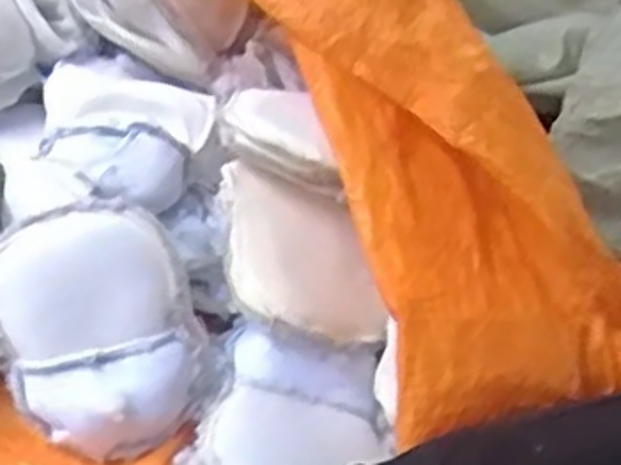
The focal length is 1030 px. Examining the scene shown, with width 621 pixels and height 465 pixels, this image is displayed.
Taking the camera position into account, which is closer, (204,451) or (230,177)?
(204,451)

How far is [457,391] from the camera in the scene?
0.735m

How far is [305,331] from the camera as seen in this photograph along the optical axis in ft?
2.492

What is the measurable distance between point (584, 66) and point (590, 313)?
48.7 centimetres

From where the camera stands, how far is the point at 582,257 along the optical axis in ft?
2.572

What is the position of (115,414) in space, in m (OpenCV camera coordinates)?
(-0.138, 0.130, 0.725)

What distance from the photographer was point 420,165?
809 millimetres

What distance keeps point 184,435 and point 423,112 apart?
306mm

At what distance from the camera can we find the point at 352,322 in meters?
0.776

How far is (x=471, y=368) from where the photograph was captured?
747mm

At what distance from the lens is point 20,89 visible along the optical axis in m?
0.967

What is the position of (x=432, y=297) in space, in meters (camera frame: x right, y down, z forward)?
(0.087, 0.047, 0.740)

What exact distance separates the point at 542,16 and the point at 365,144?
68.9 centimetres

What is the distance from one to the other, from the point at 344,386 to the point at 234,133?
0.700ft

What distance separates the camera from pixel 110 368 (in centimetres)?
73.7

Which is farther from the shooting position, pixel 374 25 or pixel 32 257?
pixel 374 25

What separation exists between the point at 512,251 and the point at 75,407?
35.8 centimetres

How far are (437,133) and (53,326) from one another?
1.077 feet

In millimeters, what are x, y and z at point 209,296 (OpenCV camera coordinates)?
(-84, 53, 851)

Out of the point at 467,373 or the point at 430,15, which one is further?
the point at 430,15

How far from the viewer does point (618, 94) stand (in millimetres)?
1077
